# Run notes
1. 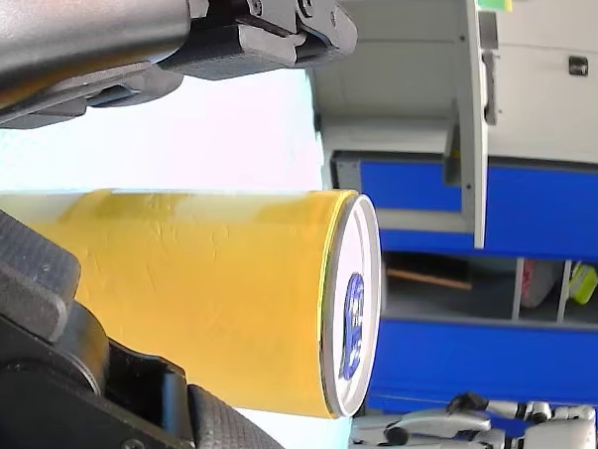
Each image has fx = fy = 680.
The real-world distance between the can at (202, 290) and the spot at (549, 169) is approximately 249.8 cm.
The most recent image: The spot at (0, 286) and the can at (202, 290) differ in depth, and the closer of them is the spot at (0, 286).
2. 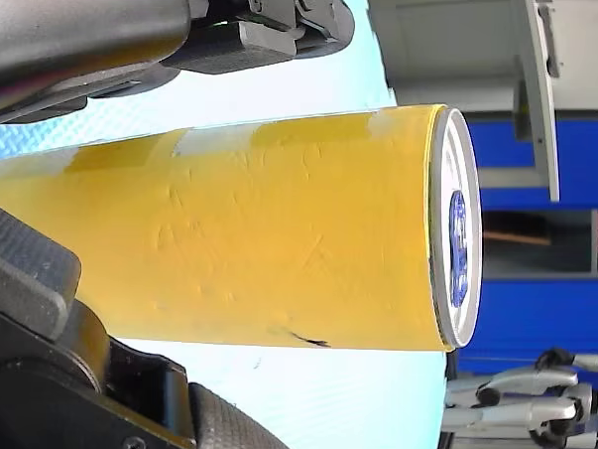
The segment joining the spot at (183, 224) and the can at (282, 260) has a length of 2.1 cm.
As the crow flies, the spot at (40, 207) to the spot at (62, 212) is 0.8 cm.
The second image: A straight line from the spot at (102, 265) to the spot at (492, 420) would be 190.3 cm long.
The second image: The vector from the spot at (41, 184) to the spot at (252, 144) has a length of 5.6 cm.
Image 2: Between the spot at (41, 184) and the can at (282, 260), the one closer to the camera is the can at (282, 260).
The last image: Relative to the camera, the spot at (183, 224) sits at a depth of 13.0 cm.
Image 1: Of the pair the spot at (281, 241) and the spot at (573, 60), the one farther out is the spot at (573, 60).
